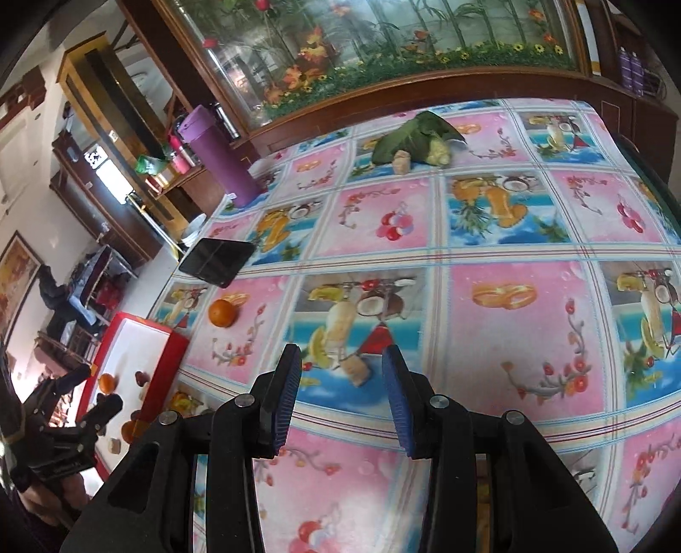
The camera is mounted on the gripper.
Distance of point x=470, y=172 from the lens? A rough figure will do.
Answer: I'd estimate 11in.
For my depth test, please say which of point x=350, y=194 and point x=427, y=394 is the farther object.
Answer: Looks like point x=350, y=194.
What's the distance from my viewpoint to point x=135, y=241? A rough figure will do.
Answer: 112in or so.
